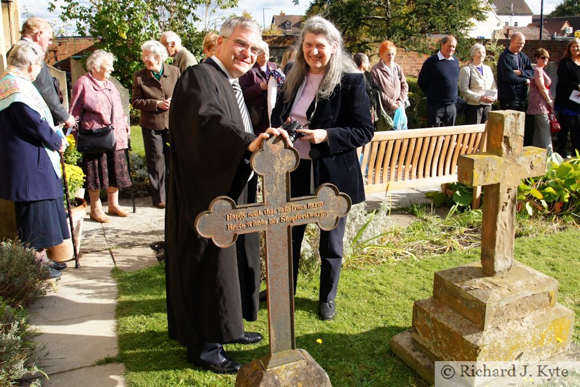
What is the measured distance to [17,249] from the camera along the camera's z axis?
380 centimetres

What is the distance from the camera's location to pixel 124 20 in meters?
12.3

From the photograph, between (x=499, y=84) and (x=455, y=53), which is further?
(x=455, y=53)

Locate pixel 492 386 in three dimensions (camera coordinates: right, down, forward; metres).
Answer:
(1.03, 0.99, 2.77)

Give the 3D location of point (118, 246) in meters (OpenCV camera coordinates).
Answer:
(-1.63, 0.50, 5.14)

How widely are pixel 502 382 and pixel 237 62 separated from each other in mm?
2167

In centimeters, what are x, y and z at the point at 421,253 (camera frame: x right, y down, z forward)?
(121, 55, 498)

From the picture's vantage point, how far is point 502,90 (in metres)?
8.62

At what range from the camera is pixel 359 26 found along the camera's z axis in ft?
54.8

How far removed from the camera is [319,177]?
11.4 feet

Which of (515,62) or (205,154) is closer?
(205,154)

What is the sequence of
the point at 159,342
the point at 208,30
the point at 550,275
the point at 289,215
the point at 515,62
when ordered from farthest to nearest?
the point at 208,30 → the point at 515,62 → the point at 550,275 → the point at 159,342 → the point at 289,215

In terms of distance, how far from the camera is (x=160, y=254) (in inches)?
189

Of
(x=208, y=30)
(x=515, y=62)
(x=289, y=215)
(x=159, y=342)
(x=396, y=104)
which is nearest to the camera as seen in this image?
(x=289, y=215)

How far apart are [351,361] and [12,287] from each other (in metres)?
2.32

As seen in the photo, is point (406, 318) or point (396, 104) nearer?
point (406, 318)

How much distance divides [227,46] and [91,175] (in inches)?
138

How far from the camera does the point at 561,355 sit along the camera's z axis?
2.94m

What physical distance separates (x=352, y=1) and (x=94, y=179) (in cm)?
1265

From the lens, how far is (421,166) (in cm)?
607

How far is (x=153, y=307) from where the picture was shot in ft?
12.6

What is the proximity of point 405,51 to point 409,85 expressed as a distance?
3216mm

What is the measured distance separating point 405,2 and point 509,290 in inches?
620
